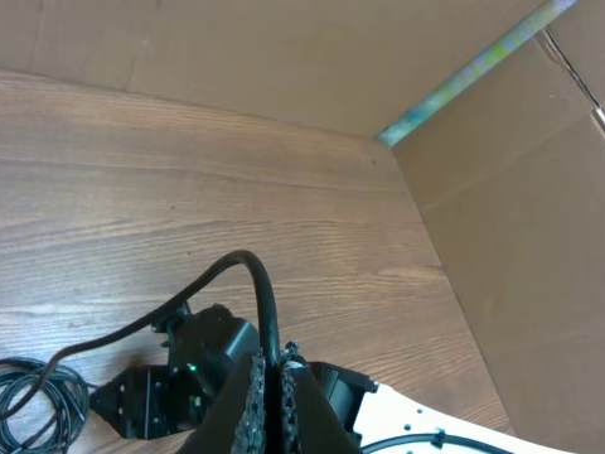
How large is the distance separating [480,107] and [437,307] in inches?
19.13

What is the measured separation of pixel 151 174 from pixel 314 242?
336mm

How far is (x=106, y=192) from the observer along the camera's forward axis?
60.3 cm

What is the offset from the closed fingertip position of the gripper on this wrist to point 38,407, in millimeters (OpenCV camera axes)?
(-289, 169, 343)

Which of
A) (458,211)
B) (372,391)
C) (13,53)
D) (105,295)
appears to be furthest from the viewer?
(458,211)

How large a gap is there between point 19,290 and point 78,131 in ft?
0.880

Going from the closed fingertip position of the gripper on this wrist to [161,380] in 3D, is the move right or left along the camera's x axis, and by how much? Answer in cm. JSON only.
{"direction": "left", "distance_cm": 13.1}

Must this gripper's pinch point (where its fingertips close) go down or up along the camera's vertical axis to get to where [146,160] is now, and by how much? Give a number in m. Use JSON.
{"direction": "up", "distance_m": 0.145}

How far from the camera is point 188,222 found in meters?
0.667

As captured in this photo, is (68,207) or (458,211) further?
(458,211)

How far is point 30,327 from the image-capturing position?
46.8cm

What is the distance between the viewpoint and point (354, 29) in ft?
2.492

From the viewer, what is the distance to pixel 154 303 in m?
0.572

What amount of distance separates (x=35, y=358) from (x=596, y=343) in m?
0.965

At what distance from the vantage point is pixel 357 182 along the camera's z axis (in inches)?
39.64

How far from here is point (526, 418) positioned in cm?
92.0

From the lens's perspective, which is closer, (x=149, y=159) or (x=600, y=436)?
(x=149, y=159)

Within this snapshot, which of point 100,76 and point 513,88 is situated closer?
point 100,76

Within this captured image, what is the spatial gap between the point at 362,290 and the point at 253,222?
0.268 metres

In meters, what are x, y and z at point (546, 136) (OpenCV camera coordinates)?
(0.520, -0.193, 0.900)

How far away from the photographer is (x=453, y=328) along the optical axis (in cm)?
97.0

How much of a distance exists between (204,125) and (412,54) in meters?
0.462

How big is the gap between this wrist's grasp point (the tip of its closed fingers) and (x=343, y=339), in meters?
0.687

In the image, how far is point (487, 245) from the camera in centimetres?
98.6

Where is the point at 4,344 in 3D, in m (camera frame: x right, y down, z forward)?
(-0.340, 0.135, 0.444)

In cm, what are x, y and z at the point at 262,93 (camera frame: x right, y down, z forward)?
(-8.2, -27.3, 83.6)

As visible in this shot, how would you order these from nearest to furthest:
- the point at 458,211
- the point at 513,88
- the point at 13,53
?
the point at 13,53
the point at 513,88
the point at 458,211
